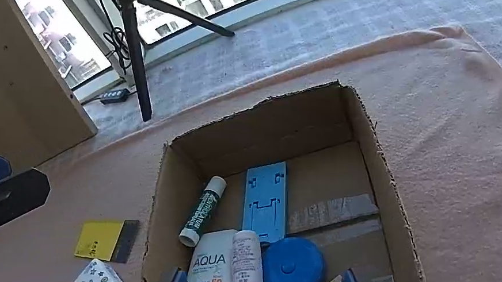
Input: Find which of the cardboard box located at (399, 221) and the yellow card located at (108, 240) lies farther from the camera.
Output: The yellow card
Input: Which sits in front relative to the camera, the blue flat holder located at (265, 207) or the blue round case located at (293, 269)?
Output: The blue round case
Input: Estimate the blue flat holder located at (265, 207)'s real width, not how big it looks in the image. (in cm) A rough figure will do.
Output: 4 centimetres
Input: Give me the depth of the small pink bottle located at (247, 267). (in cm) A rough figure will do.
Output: 24 centimetres
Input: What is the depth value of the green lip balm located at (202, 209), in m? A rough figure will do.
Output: 0.29 metres
